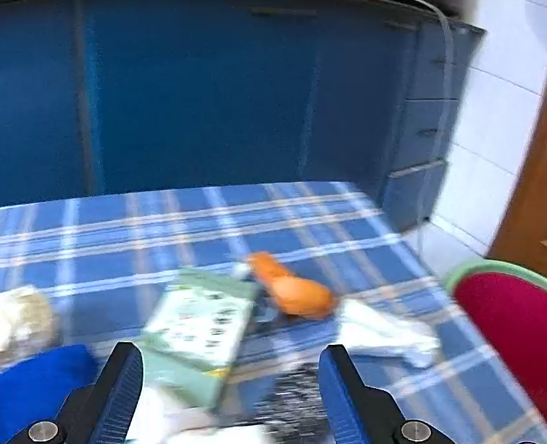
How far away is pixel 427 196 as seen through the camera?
4.695ft

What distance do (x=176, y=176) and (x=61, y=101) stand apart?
0.842 feet

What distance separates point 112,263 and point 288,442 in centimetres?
21.3

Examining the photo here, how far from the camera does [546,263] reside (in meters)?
1.13

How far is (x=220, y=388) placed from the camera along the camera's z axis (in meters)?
0.21

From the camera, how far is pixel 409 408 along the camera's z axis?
0.23 meters

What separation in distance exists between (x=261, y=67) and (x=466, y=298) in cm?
53.0

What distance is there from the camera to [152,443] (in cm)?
16.3

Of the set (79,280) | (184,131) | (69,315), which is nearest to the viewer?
(69,315)

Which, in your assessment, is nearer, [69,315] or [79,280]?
[69,315]

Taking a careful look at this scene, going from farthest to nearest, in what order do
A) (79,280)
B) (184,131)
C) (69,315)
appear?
(184,131) → (79,280) → (69,315)

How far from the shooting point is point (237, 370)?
246 millimetres

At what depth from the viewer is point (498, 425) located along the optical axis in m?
0.22

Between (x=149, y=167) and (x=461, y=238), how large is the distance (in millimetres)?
1245

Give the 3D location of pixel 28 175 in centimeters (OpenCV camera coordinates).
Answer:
(-36.6, -7.6, 52.9)

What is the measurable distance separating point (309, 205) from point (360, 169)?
2.273 feet

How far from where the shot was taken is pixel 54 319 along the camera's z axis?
222 millimetres

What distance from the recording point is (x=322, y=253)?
1.193 feet

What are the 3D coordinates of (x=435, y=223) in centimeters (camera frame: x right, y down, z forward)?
(65.4, 0.0, 154.3)

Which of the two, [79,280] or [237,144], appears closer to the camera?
[79,280]

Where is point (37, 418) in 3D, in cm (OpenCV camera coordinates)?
(-12.3, 10.4, 17.0)

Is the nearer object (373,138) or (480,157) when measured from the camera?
(373,138)

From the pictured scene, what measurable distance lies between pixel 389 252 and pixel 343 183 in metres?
0.14
